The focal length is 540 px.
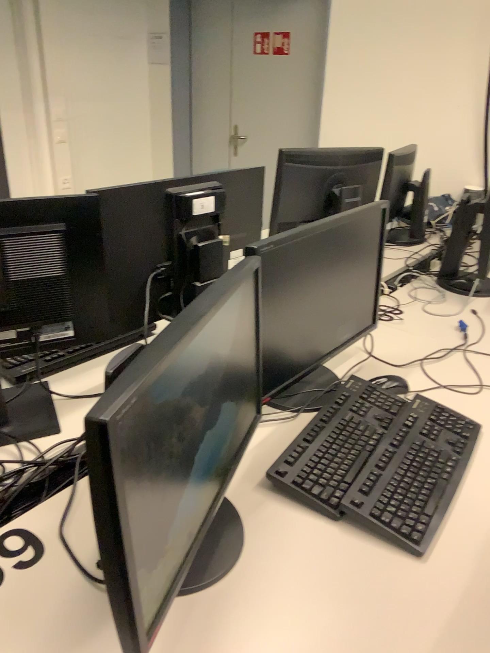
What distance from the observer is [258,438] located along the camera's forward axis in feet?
3.89

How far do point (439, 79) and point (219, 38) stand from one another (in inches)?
70.9

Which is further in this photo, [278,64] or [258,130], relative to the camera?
[258,130]

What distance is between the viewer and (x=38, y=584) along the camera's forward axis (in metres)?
0.86

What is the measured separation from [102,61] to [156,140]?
74 cm

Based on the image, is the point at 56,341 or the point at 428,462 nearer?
the point at 428,462

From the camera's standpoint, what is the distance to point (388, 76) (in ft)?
10.3

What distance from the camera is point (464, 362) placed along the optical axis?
1576mm

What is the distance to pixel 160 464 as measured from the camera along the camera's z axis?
693mm

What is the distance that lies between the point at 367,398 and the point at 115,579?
84cm

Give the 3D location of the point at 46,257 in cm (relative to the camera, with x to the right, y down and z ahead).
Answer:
(-43, -13, 117)

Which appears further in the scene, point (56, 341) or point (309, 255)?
point (56, 341)

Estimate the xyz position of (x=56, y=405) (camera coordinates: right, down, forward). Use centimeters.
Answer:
(-45, 21, 130)

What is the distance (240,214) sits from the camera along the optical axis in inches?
61.5

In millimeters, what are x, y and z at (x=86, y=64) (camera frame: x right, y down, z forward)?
(-1130, -1838, 3898)

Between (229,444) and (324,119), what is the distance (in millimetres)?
2955

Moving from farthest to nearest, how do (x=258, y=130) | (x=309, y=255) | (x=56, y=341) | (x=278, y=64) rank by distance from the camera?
1. (x=258, y=130)
2. (x=278, y=64)
3. (x=56, y=341)
4. (x=309, y=255)

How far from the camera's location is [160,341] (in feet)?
2.15

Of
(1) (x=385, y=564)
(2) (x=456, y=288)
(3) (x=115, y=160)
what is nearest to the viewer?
(1) (x=385, y=564)

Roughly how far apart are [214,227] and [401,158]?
1.38m

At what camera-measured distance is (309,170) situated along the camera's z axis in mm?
2145

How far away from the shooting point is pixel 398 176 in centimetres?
253

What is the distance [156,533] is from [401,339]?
46.7 inches
